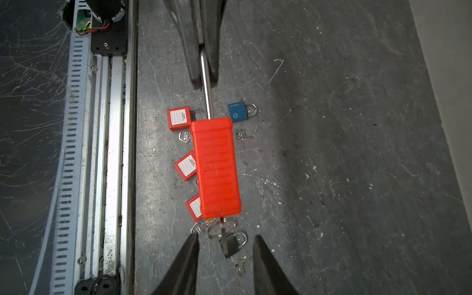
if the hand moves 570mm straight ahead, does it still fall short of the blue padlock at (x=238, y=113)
no
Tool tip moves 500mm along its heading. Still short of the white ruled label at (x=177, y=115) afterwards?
no
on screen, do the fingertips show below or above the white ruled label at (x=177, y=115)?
below
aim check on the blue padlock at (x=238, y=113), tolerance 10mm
no
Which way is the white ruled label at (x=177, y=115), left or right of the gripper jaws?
left
